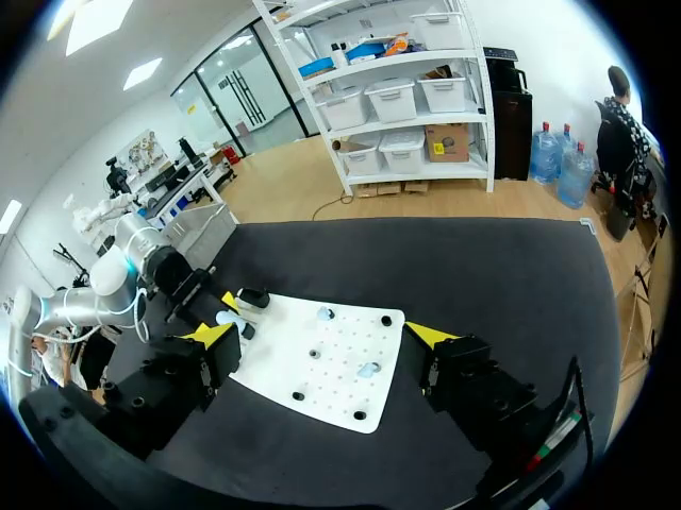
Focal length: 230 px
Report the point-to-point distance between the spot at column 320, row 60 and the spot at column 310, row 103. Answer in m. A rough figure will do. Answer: 0.3m
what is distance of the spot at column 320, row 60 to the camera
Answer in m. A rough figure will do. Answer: 1.1m
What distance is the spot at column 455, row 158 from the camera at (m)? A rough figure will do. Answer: 1.3m
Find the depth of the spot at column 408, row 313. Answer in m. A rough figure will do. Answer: 0.3m
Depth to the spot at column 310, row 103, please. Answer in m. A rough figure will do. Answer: 1.3m
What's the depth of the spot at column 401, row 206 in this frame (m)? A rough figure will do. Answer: 1.5m
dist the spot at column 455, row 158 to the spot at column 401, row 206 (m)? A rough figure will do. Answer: 0.6m
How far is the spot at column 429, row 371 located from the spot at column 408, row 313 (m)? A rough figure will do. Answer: 0.2m
